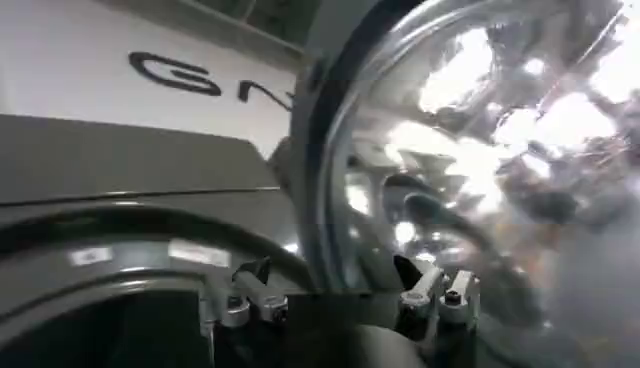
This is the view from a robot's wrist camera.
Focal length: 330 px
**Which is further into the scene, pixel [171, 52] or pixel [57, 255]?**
Pixel [171, 52]

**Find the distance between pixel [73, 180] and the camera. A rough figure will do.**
369 mm

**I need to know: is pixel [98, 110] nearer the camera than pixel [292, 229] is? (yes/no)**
No

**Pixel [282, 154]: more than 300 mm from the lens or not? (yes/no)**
Yes

